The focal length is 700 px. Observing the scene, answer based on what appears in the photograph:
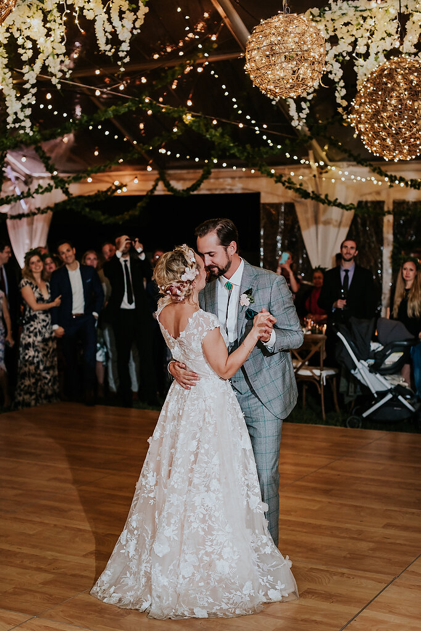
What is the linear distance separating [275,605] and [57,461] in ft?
9.28

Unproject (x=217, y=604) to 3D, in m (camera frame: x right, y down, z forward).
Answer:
(0.03, 1.13, 2.74)

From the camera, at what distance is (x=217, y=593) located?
2746 mm

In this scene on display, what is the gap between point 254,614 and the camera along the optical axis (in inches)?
111

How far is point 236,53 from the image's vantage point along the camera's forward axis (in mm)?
7559

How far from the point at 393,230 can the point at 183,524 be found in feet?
24.7

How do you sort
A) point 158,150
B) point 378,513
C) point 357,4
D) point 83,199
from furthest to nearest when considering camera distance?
1. point 158,150
2. point 83,199
3. point 357,4
4. point 378,513

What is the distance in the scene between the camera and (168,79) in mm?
7770

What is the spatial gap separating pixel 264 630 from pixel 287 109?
682 centimetres

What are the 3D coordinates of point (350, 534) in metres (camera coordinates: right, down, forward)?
(0.76, 1.18, 3.79)

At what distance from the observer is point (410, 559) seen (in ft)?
11.3

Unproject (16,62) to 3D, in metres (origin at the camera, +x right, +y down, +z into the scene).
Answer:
(-1.98, -2.58, 7.16)

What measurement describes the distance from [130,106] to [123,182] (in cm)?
308

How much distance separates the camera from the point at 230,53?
757 centimetres

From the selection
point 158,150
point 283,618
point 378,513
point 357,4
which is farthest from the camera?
point 158,150

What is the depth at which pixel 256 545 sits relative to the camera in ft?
9.46

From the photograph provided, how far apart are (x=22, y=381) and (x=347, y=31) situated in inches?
188

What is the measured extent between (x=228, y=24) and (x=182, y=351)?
200 inches

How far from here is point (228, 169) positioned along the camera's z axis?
1034 cm

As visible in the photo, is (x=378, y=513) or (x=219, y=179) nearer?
(x=378, y=513)

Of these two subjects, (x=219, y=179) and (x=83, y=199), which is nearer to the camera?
(x=83, y=199)

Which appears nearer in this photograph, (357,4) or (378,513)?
(378,513)

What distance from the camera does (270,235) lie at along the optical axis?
33.4 feet
